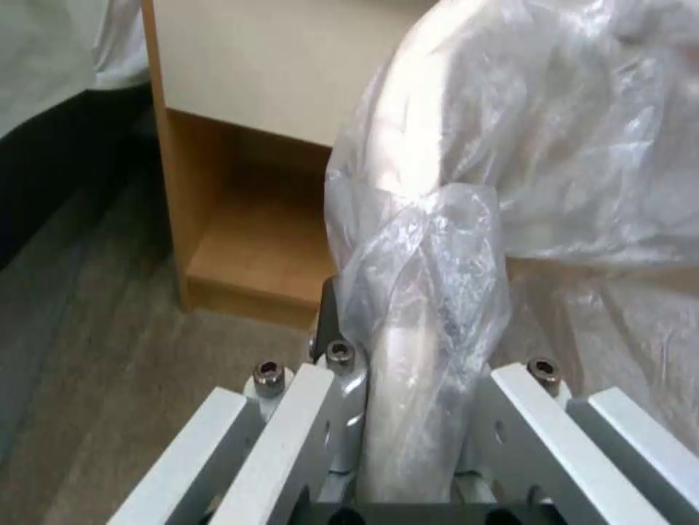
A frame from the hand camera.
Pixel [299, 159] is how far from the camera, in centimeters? 81.9 centimeters
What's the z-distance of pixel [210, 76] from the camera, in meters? 0.413 meters
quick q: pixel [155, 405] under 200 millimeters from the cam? no
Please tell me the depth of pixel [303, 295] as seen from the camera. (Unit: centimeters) 59.8 centimeters
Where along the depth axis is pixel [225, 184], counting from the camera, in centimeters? 71.9 centimeters
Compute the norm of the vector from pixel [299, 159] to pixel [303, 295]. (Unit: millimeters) 314 millimeters
